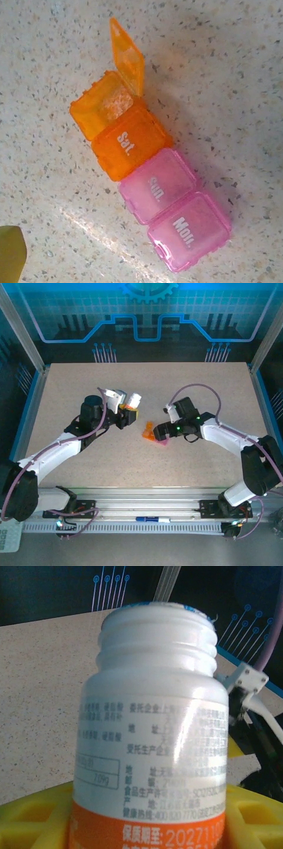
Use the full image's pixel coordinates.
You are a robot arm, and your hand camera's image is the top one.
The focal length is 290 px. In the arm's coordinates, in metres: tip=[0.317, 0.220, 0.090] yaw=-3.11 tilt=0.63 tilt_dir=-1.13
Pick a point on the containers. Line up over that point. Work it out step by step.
Containers: at (151, 181)
Spot straight below the gripper: (199, 212)
Error right in the image ≈ -0.026 m
Error up in the image ≈ 0.016 m
Image right, in the arm's axes = (cos(yaw), sin(yaw)) = (cos(-3.11), sin(-3.11)) = (-1.000, -0.032)
Image up, in the arm's axes = (-sin(yaw), cos(yaw)) = (0.032, -1.000)
Move = error right · image right + error up · image up = -0.026 · (-1.000, -0.032) + 0.016 · (0.032, -1.000) = (0.027, -0.015) m
Goal = tip + move = (0.317, 0.220) + (0.027, -0.015) = (0.344, 0.205) m
Distance to move = √(0.027² + (-0.015)²) = 0.031 m
Lined up already (within 0.02 m)? 0.031 ≥ 0.02, so no
